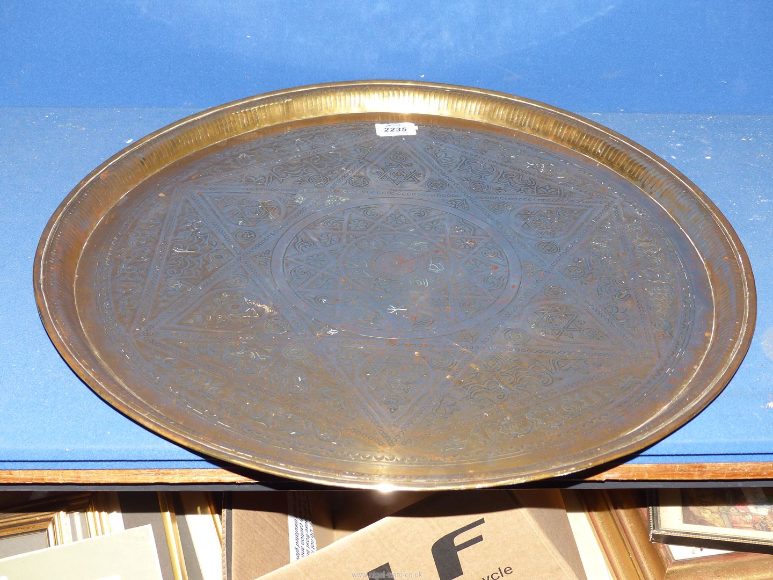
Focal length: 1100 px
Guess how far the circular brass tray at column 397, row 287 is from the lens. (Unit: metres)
0.961 m

